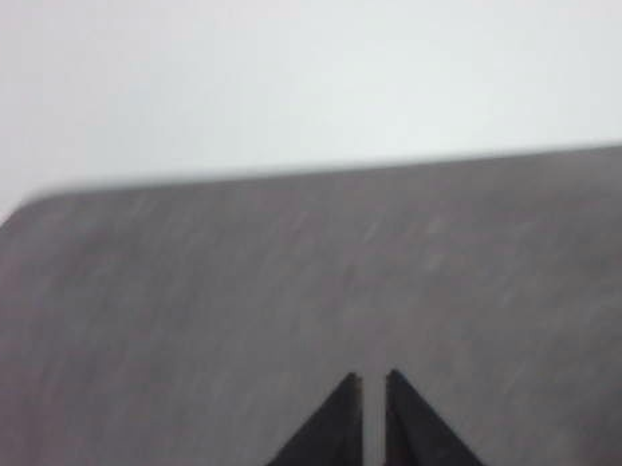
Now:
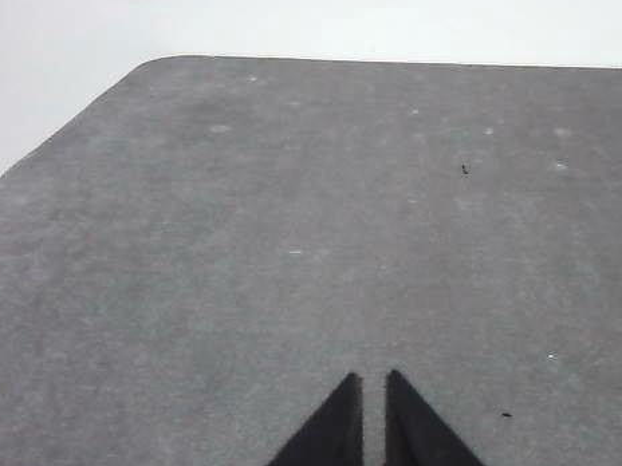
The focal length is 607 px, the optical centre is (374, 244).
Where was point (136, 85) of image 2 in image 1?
[15, 231]
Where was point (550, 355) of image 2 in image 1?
hidden
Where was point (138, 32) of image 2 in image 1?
[14, 176]
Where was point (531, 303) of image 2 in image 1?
hidden
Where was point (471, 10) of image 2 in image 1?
[339, 120]
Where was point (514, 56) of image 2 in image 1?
[385, 156]
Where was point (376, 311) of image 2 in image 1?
[273, 443]
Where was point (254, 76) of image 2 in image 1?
[138, 206]
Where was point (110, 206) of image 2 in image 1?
out of view
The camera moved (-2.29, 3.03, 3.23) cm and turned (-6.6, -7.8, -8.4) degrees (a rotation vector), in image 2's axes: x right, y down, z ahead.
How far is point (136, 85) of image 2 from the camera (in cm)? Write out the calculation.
In image 1: (15, 231)
Lens distortion: small
Corrected for the turn = (15, 231) rotated by (6.6, 7.8, 8.4) degrees = (125, 120)
Parallax in y = 120 − 85 = 35 px
Pixels from centre = 120 − 244 = -124 px
Depth = (focal length × move down − pixels from centre × move ahead) / parallax = (607 × 3.03 − (-124) × 3.23) / 35 = (1839.21 − (-400.52)) / 35 = 2239.73 / 35 = 64.0 cm
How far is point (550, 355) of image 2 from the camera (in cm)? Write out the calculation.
In image 1: hidden, so can't triangulate
Depth ≈ 30.2 cm
